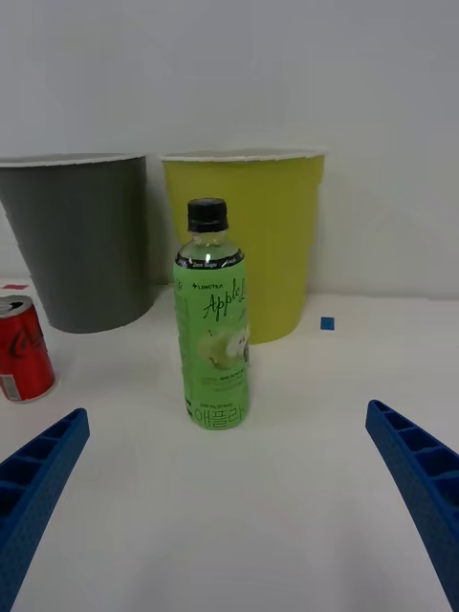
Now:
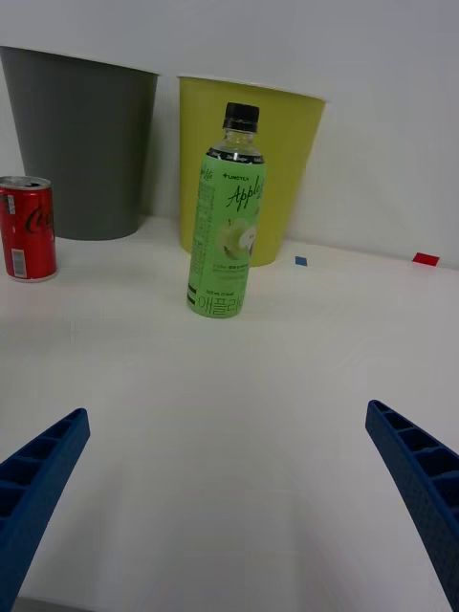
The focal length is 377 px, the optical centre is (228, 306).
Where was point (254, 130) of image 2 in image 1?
[226, 227]
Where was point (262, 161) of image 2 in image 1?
[238, 259]
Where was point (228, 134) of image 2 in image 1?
[195, 238]
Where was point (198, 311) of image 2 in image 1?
[197, 422]
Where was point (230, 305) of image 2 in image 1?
[231, 415]
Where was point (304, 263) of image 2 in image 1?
[330, 325]
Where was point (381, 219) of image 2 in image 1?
[419, 258]
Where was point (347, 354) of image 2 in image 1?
[377, 469]
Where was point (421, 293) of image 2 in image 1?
out of view
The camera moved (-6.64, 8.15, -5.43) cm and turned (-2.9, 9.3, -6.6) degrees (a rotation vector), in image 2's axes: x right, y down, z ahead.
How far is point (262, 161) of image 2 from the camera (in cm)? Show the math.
Match in image 1: (238, 259)
Lens distortion: small
With the camera's turn undone = (238, 259) rotated by (2.9, -9.3, 6.6) degrees = (183, 237)
Shift in x = 183 - 262 = -79 px
Pixels from centre = 183 - 228 = -45 px
Depth = (focal length · move right - pixels from centre · move ahead) / shift = (377 · (-6.64) - (-45) · (-5.43)) / (-79) = (-2503.28 - 244.35) / (-79) = -2747.63 / (-79) = 34.8 cm
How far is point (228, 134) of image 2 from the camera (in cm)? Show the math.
Match in image 1: (195, 238)
Lens distortion: small
With the camera's turn undone = (195, 238) rotated by (2.9, -9.3, 6.6) degrees = (141, 209)
Shift in x = 141 - 228 = -87 px
Pixels from centre = 141 - 228 = -87 px
Depth = (focal length · move right - pixels from centre · move ahead) / shift = (377 · (-6.64) - (-87) · (-5.43)) / (-87) = (-2503.28 - 472.41) / (-87) = -2975.69 / (-87) = 34.2 cm
